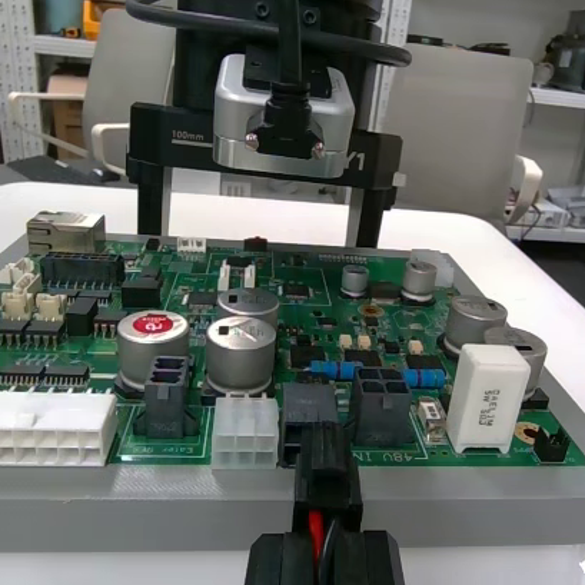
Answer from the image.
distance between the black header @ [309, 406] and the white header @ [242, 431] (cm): 1.7
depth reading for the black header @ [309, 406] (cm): 13.1
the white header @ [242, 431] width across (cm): 1.4
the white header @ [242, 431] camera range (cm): 12.2
